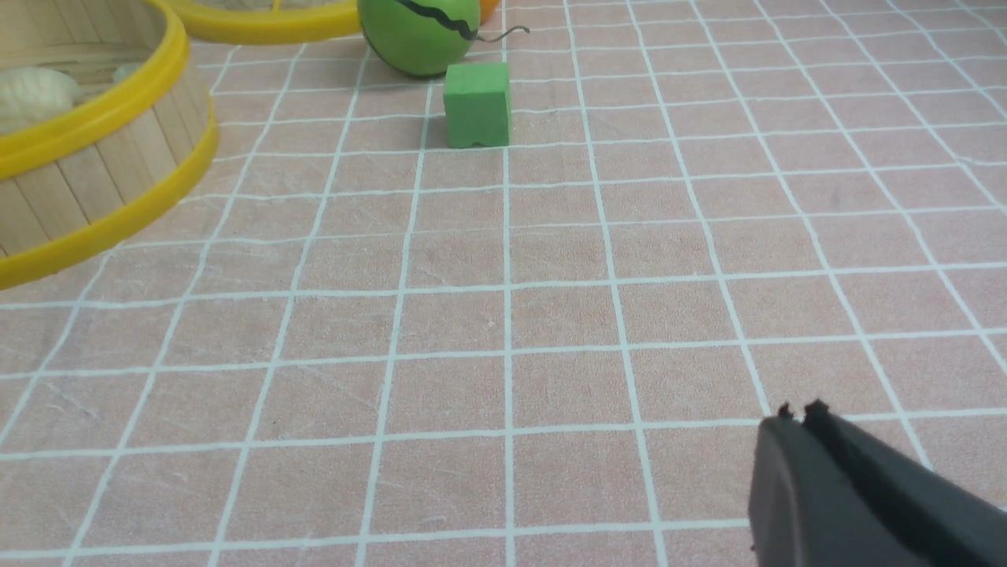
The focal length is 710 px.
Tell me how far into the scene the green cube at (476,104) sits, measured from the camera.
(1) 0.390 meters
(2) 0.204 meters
1
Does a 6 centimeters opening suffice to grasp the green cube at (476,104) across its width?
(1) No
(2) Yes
2
